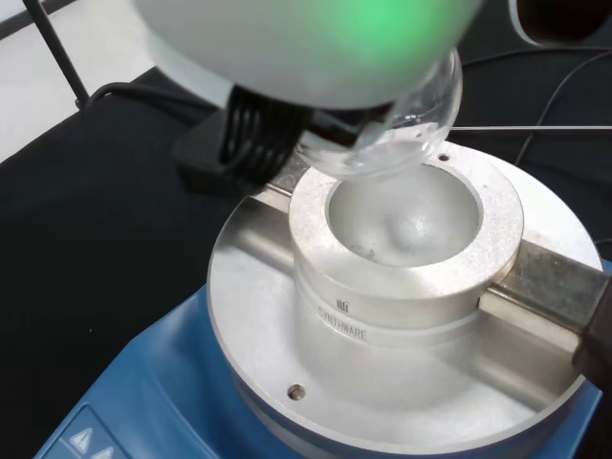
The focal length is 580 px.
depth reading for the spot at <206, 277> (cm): 33.8
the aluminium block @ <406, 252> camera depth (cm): 21.1
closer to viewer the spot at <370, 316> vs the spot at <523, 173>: spot at <370, 316>
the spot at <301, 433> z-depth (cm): 18.3
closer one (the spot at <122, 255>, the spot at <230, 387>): spot at <230, 387>
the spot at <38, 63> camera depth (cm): 192.6
